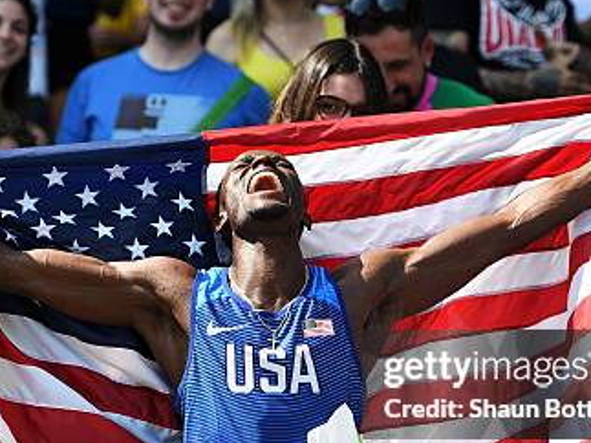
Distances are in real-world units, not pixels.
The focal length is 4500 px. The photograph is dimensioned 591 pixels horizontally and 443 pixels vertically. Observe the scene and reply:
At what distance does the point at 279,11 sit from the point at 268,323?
6.76m

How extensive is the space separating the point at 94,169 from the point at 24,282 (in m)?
0.63

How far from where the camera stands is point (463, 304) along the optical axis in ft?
45.4

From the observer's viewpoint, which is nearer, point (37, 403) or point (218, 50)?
point (37, 403)

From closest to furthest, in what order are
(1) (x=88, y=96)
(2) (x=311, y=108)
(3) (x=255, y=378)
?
1. (3) (x=255, y=378)
2. (2) (x=311, y=108)
3. (1) (x=88, y=96)

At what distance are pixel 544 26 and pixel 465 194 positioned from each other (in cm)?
536

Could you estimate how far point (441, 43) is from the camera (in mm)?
18778

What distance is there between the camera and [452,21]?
19.3m

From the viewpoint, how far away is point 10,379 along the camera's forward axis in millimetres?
12944

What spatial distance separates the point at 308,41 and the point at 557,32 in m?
1.10

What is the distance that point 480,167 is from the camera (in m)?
13.9

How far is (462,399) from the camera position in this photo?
1377 centimetres

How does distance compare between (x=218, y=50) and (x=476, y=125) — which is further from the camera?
(x=218, y=50)

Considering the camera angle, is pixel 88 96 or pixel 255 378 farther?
pixel 88 96

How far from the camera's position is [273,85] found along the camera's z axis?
1871 centimetres

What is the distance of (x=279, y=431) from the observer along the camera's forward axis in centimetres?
1219

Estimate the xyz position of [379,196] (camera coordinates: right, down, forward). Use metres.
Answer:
(0.26, -0.08, 13.92)

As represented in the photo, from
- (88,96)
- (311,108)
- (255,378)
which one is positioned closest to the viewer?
(255,378)

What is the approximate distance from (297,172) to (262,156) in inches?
28.3

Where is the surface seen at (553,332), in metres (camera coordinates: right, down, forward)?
(0.79, 0.34, 13.71)

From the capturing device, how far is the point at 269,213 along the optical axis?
492 inches

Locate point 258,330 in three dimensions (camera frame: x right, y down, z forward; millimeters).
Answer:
(-100, 299, 12341)

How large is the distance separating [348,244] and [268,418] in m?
1.77
